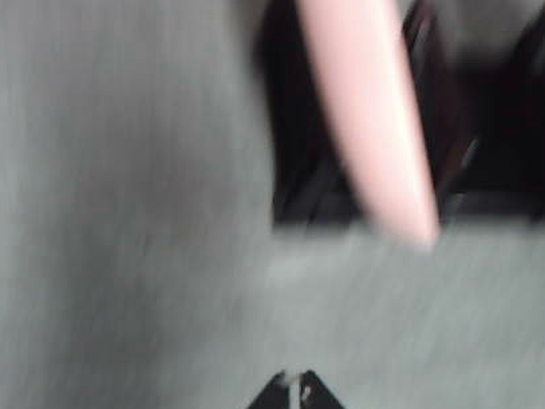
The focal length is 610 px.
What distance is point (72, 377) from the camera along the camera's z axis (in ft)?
0.889

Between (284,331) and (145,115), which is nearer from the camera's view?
(284,331)

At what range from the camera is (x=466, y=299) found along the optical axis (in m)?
0.337

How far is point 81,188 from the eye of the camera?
307 mm

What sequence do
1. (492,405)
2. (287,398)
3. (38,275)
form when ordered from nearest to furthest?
(287,398) → (38,275) → (492,405)

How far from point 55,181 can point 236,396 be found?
0.450 feet

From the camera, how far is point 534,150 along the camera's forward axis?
1.215ft

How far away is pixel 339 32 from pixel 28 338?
0.190 metres

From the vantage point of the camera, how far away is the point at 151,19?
0.359m

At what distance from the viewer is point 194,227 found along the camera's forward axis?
1.032ft

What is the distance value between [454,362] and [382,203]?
0.491 feet

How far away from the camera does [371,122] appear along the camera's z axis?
0.640 feet

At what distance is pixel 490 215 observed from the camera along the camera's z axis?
35.4 centimetres

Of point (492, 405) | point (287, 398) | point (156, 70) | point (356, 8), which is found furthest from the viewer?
point (156, 70)

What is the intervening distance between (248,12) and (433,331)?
0.717 feet

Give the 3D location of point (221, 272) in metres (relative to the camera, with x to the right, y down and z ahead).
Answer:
(-0.026, 0.035, 0.308)

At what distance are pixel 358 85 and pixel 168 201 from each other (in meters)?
0.152

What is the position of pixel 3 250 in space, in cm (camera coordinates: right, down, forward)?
(-12.4, 2.1, 28.6)

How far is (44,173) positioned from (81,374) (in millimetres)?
101

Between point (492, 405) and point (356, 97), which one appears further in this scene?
point (492, 405)

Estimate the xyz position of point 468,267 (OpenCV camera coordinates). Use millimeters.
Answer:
(113, 36, 347)

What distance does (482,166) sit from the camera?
37.1 centimetres

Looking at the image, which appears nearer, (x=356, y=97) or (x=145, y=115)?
(x=356, y=97)
